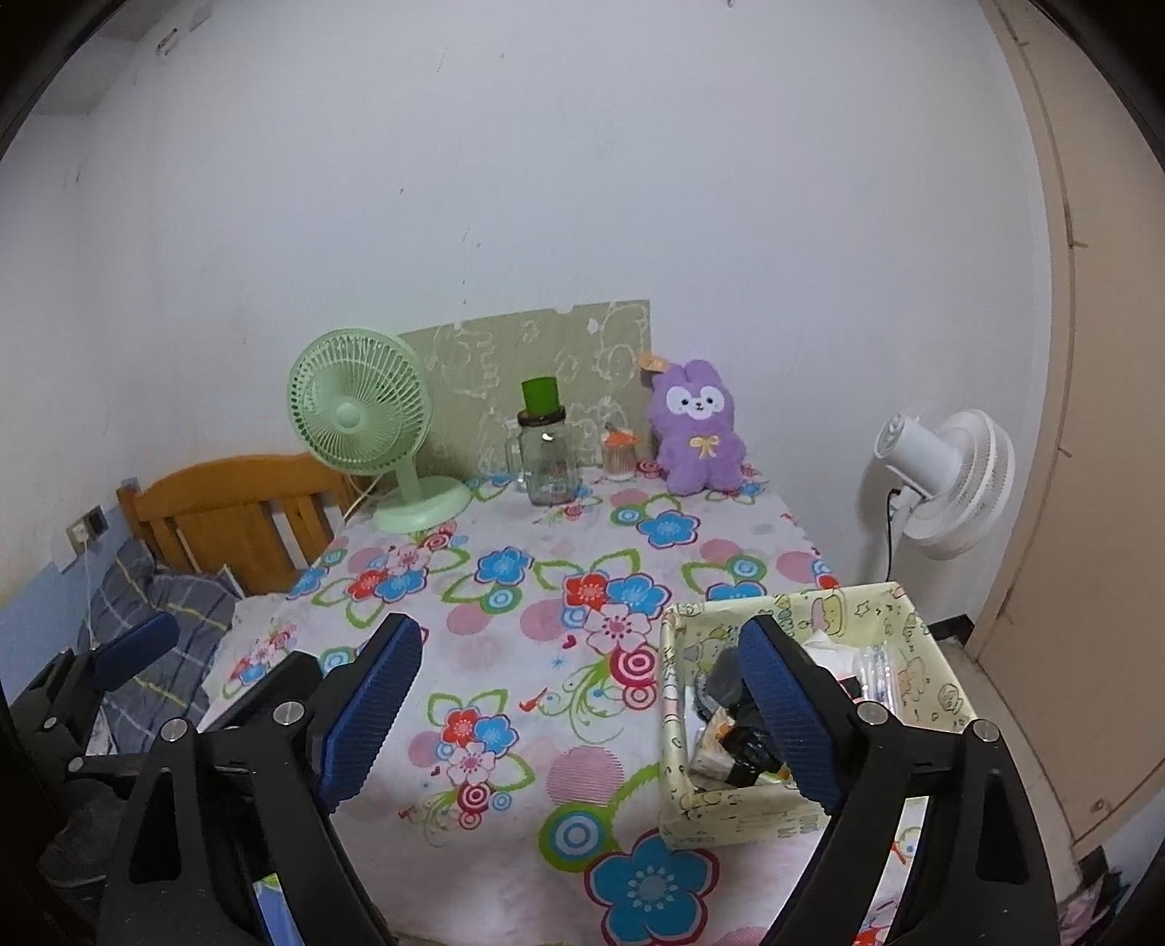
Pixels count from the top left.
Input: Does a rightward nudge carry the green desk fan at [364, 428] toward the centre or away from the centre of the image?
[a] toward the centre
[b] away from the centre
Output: a
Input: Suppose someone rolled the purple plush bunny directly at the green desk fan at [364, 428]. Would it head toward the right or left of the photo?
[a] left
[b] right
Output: a
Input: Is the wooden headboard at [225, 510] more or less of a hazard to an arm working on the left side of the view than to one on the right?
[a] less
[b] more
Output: b
